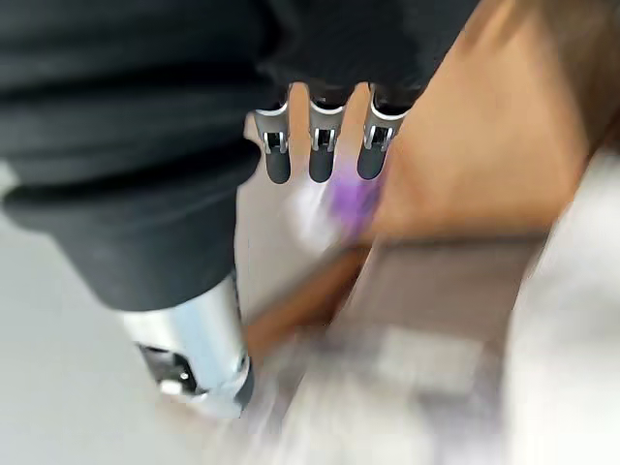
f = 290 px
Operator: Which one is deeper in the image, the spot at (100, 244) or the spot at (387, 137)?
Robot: spot at (387, 137)
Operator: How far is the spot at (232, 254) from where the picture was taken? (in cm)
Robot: 10.8
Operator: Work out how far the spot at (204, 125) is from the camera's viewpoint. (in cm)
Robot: 6.2
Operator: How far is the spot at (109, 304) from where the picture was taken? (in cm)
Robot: 8.8
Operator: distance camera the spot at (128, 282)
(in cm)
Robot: 8.0
